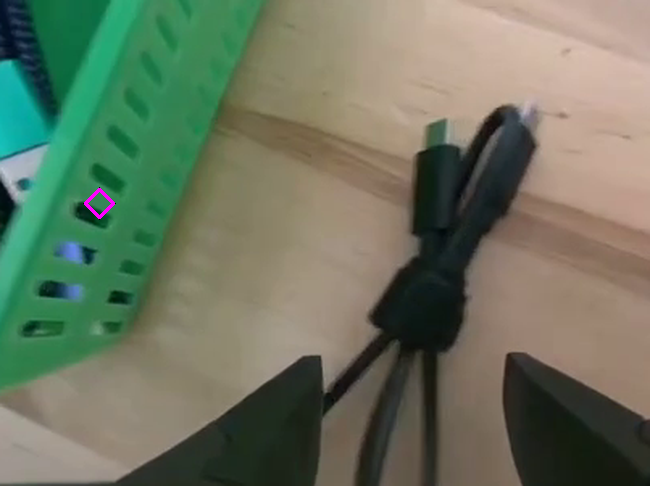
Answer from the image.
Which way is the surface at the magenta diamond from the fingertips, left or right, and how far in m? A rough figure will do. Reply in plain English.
Roughly 0.06 m to the left for the surface at the magenta diamond.
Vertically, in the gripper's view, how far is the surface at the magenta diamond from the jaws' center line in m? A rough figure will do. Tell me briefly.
About 0.04 m up.
